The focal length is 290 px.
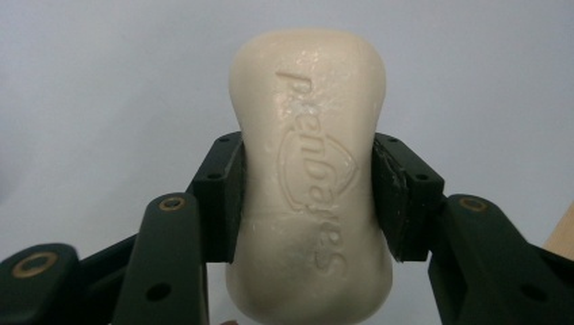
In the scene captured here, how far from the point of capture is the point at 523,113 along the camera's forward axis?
180mm

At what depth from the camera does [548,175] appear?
0.173 meters

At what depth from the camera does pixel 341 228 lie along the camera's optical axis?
0.267 feet

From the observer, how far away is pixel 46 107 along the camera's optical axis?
16.4cm

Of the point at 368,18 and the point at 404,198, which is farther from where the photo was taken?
the point at 368,18

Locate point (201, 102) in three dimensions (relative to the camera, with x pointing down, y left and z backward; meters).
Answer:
(-0.035, 0.050, -0.169)

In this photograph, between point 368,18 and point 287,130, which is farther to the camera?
point 368,18

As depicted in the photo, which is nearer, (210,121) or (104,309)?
(104,309)

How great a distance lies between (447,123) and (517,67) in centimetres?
6.5

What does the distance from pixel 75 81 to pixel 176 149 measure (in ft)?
0.237

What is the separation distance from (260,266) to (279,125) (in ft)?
0.128

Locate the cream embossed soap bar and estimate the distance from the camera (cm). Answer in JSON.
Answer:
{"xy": [312, 183], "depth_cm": 8.2}

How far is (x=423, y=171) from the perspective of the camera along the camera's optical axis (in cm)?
7.8

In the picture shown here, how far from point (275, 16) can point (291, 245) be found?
15.3 centimetres

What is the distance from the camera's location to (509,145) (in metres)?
0.175

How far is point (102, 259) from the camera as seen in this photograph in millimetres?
66

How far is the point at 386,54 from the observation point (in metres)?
0.182

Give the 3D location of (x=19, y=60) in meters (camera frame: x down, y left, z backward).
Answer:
(-0.059, 0.154, -0.168)
